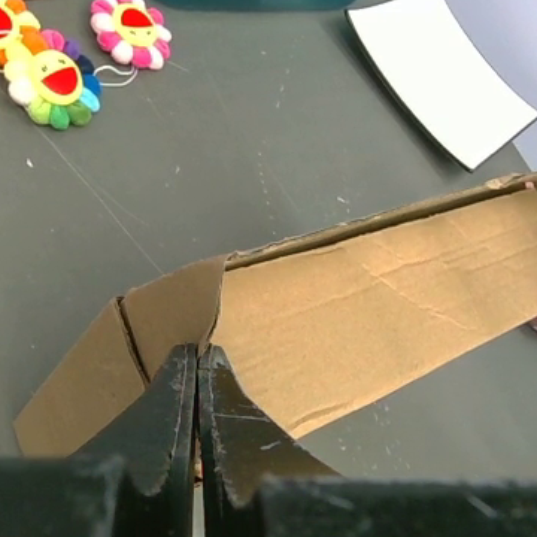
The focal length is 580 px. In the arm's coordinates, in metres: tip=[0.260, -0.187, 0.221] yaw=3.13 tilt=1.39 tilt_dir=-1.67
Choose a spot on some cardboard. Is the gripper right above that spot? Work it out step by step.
Cardboard: at (327, 318)
Where the gripper would land: (36, 487)
Offset right in the image: about 0.062 m
Offset up in the image: about 0.036 m
Image right, in the arm's axes = (cos(yaw), sin(yaw)) = (cos(3.13), sin(3.13)) = (-1.000, 0.012)
Image up, in the arm's axes = (-sin(yaw), cos(yaw)) = (-0.012, -1.000)
Move = offset right * image right + offset up * image up = 0.062 * (-1.000, 0.012) + 0.036 * (-0.012, -1.000) = (-0.062, -0.035) m
Target = tip + move = (0.260, -0.187) + (-0.062, -0.035) = (0.198, -0.222) m
Length of the move = sqrt((-0.062)^2 + (-0.035)^2) = 0.071 m
Lined up (within 0.02 m)? 0.071 >= 0.02, so no
